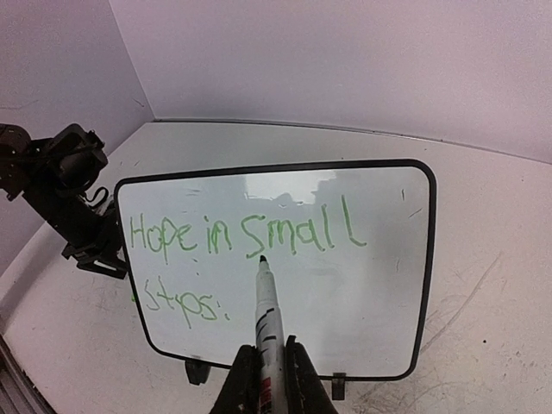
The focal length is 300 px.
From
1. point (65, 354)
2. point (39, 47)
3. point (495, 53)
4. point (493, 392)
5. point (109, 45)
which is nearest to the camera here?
point (493, 392)

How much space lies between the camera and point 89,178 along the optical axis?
31.3 cm

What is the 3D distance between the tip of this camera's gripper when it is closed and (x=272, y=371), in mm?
13

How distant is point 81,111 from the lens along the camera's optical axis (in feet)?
2.223

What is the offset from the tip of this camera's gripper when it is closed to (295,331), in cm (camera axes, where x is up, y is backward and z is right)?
(-6.0, -15.8, 2.2)

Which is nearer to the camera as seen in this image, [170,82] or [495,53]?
[495,53]

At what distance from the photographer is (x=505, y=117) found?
17.49 inches

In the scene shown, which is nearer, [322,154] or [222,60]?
[322,154]

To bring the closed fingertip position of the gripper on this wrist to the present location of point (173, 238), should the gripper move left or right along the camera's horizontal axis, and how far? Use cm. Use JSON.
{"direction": "left", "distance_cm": 9.0}

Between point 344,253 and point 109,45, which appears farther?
point 109,45

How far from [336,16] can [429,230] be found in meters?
0.468

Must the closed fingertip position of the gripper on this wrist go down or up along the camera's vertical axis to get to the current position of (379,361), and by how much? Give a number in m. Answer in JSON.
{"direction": "down", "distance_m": 0.091}

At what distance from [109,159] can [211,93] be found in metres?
0.339

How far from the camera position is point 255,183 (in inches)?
9.28

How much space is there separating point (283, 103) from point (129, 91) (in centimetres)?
50.2

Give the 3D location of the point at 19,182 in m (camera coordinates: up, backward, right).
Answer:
(0.030, -0.254, -0.283)

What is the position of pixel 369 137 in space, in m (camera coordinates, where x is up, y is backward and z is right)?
(0.146, -0.576, 0.207)

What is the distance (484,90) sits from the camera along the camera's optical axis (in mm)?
435

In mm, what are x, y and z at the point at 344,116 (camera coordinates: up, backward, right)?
(207, -629, 169)

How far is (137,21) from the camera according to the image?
2.168 feet

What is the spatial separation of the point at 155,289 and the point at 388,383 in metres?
0.266

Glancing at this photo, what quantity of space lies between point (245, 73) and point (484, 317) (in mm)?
675

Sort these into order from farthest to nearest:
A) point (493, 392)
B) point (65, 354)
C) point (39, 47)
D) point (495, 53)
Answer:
point (39, 47) > point (495, 53) > point (65, 354) > point (493, 392)

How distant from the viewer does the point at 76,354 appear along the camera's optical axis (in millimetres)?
343

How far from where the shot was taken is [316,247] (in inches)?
9.18

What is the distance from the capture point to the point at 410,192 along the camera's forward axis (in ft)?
0.679

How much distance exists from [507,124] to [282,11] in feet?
1.688
